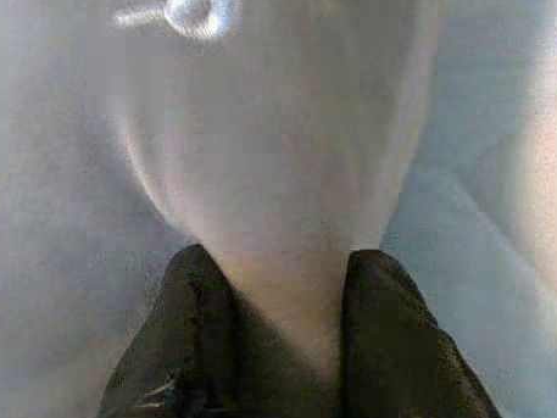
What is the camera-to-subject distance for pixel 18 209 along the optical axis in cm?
10.3

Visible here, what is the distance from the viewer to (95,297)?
0.098 m

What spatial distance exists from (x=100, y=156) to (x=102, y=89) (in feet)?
0.049

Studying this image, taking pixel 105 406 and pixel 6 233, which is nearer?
pixel 105 406

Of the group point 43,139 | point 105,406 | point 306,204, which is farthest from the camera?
point 43,139

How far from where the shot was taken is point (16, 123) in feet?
0.360

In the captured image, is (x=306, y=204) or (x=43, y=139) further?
(x=43, y=139)

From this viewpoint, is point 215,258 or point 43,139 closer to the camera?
point 215,258

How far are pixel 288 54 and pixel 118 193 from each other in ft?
0.146

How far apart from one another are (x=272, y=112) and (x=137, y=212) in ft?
0.113

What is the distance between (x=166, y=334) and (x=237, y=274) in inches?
0.70

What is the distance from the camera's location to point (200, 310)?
0.070 metres

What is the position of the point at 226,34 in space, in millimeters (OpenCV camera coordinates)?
(-10, -34, 98)

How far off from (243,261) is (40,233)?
49 millimetres

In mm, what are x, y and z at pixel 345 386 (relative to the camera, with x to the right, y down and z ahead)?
(10, 26, 73)

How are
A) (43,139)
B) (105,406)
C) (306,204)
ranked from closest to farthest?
(105,406) → (306,204) → (43,139)

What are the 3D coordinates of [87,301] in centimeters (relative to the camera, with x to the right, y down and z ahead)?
(-3.9, 1.9, 9.8)

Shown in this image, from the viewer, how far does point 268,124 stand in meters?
0.090

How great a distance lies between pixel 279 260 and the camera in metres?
0.082

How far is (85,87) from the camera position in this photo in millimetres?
107

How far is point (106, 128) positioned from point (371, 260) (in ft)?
0.202

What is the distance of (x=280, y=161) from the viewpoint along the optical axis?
8.7 cm

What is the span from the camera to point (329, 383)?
76 mm
